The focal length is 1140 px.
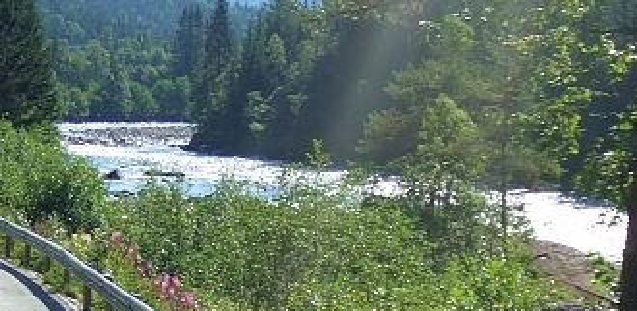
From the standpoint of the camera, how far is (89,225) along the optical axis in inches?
1173

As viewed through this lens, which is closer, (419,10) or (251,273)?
(419,10)

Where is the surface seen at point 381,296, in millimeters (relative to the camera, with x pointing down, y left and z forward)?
(1809, -793, 14736)

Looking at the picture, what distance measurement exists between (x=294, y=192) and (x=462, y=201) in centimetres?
1277

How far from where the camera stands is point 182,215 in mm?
23648

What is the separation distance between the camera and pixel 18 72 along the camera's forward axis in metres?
62.2

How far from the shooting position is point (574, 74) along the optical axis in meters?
6.62

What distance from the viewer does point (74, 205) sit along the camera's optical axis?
1176 inches

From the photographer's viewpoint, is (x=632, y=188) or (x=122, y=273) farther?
(x=122, y=273)

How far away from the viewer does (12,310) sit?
57.6 ft

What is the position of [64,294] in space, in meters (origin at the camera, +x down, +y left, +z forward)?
(2.48, 4.52, 19.91)

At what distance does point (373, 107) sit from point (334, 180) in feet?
197

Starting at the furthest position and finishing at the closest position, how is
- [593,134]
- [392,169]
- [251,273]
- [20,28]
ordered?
1. [20,28]
2. [392,169]
3. [251,273]
4. [593,134]

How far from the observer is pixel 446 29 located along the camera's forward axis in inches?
254

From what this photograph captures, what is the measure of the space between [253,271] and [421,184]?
1409 cm

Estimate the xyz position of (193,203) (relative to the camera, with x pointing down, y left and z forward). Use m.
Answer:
(1.03, 2.65, 24.06)

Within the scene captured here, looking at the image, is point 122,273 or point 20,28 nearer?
point 122,273

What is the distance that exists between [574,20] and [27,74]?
59740 millimetres

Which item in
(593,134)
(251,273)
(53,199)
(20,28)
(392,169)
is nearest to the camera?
(593,134)

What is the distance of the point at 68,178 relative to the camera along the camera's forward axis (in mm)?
30046

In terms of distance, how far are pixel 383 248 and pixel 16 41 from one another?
47551 mm

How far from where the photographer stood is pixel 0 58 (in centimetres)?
6132

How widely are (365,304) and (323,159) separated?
23.0 feet
